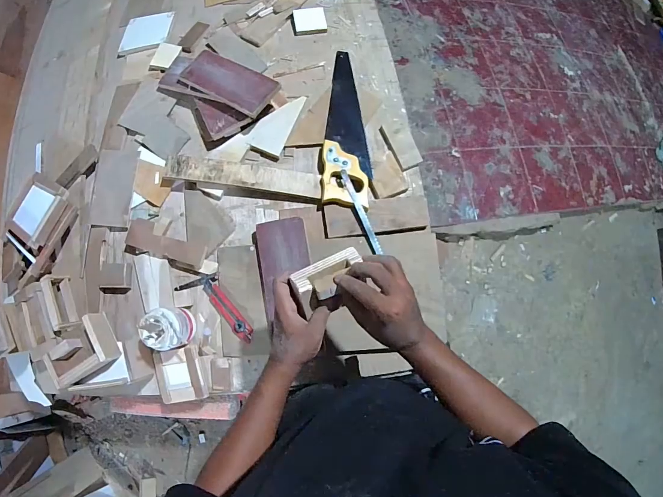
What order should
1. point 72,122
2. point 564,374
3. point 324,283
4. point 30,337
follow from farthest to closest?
point 564,374 > point 72,122 > point 30,337 > point 324,283

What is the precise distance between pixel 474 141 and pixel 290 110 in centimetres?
95.9

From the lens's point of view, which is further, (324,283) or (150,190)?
(150,190)

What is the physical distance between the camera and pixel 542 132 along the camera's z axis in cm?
145.8

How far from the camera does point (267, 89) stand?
0.707 meters

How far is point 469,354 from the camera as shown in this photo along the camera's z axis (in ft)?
4.803

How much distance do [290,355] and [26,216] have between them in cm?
68.4

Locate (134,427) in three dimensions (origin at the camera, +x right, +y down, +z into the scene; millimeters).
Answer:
(-870, 785, 1327)

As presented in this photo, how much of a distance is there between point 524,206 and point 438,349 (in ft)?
3.942

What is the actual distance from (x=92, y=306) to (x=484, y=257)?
1.442m

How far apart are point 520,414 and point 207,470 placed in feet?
1.416

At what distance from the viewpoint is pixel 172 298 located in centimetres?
71.6

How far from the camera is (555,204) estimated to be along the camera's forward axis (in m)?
1.426

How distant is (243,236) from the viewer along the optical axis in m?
0.756

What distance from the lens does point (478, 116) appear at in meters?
1.453

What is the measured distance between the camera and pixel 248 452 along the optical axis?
42.5 centimetres

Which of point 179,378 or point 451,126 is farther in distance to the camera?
point 451,126

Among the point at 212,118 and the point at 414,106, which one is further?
the point at 414,106

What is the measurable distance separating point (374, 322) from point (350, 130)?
0.483 m

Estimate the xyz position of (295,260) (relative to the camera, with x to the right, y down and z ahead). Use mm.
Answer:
(-70, 24, 716)

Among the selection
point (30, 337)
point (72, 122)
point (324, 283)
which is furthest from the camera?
point (72, 122)

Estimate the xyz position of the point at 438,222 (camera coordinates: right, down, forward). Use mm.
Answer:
(416, -104, 1393)

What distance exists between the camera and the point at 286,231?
72.3cm
